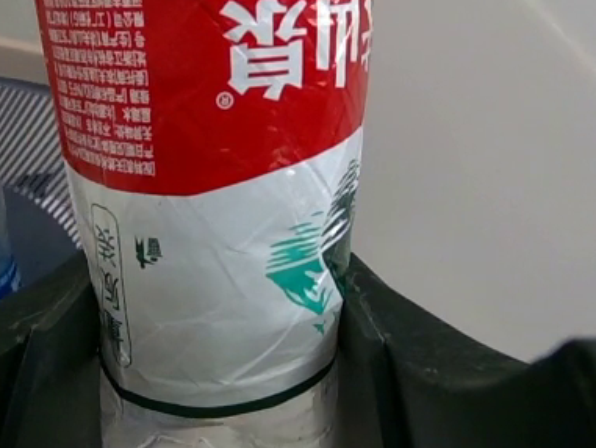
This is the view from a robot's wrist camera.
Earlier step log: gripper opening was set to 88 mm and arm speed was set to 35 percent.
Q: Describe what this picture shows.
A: A close-up of an upside-down plastic bottle with a red and white label with Chinese writing and a green mountain design, between black gripper fingers against a pale background.
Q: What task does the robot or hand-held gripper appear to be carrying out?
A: It seems to be picking up or moving an item with its gripper.
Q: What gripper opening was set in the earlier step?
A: 88 mm
Q: Determine whether the red label @ column 202, row 33 is positioned at a distance of less than 1 inch from the camera.
A: nope
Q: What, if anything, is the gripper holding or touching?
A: It is holding an upside-down plastic bottle with a red and white label.
